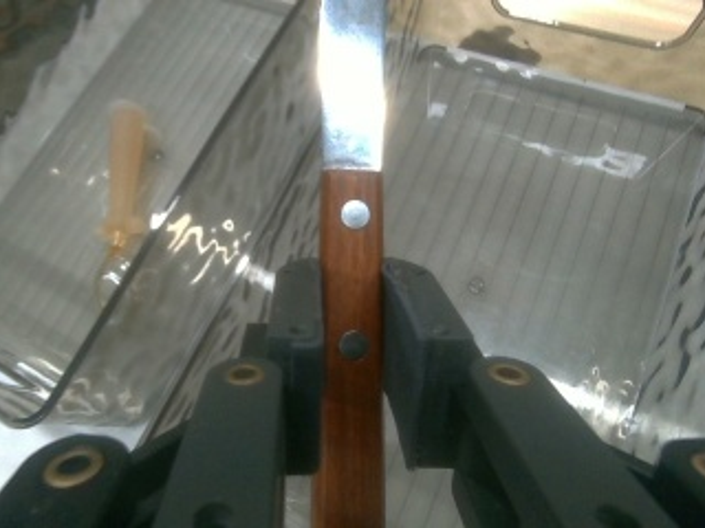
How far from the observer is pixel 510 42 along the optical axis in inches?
10.23

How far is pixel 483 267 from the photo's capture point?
23.1cm

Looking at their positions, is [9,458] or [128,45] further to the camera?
[128,45]

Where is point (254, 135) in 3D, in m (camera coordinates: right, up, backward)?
(-0.042, 0.055, -0.202)

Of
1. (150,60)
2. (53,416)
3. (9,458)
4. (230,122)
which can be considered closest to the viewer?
(53,416)

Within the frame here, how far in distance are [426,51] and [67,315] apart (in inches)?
9.51

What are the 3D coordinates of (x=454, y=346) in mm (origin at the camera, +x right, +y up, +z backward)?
(15, -12, -72)

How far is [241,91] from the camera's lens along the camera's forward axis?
0.18m

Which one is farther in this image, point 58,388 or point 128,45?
point 128,45

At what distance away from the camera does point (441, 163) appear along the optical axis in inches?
9.85

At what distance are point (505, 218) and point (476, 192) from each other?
1.9 cm

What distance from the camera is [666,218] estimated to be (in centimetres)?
23.5

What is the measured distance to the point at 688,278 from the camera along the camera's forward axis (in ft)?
0.68

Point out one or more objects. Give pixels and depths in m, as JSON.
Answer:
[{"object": "steel knife blade", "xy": [349, 75], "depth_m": 0.086}]

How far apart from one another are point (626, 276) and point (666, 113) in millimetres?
92

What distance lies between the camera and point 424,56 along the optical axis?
0.27 metres

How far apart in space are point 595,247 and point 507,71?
0.352 feet

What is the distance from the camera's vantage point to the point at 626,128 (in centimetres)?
25.3
